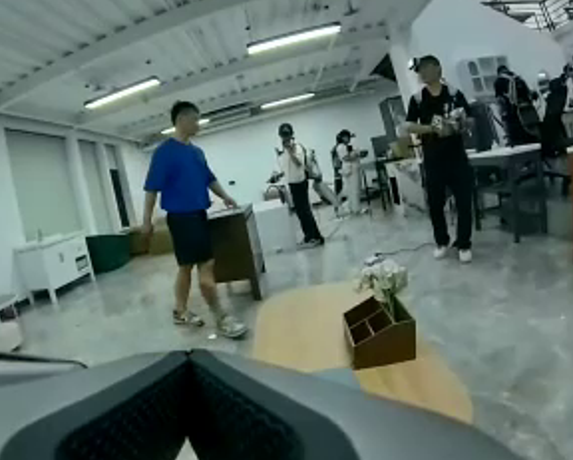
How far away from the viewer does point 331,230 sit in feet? 14.3 feet.
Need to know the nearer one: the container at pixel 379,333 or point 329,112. The container at pixel 379,333.
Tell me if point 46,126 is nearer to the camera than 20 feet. Yep.
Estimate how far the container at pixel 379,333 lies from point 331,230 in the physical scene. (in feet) 11.9 feet.
